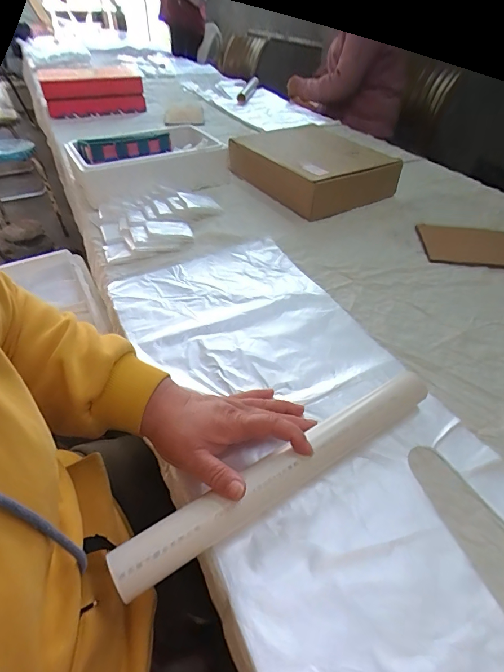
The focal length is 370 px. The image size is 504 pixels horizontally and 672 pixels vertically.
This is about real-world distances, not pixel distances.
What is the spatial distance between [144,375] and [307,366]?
20.9 cm

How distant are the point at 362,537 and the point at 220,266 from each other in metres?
0.451

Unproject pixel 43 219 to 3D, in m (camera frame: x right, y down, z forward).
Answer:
(-0.943, -0.527, 1.682)

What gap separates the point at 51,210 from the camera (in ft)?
5.614

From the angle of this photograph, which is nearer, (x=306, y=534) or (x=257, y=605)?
(x=257, y=605)

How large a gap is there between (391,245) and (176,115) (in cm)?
100.4

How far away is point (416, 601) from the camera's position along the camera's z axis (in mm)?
298

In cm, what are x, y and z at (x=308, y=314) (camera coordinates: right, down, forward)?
(8.3, -3.1, 54.8)

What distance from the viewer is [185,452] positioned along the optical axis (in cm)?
33.2

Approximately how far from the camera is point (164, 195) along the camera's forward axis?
754mm

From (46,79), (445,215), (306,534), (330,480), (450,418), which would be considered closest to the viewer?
(306,534)

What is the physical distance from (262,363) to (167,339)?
0.136m

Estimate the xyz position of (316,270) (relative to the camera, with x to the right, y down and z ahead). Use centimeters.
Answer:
(10.9, -11.1, 62.9)

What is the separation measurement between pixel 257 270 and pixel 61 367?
14.59 inches

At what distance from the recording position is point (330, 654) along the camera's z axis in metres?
0.274

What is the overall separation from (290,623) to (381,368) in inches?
11.56

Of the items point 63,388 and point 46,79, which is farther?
point 46,79

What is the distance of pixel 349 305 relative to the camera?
0.568m

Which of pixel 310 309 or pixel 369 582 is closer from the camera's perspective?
pixel 369 582

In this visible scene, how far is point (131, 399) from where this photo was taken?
13.89 inches

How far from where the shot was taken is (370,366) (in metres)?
0.476

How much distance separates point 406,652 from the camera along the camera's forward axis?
27.4 cm

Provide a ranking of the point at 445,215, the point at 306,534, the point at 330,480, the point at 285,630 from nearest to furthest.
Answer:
the point at 285,630
the point at 306,534
the point at 330,480
the point at 445,215
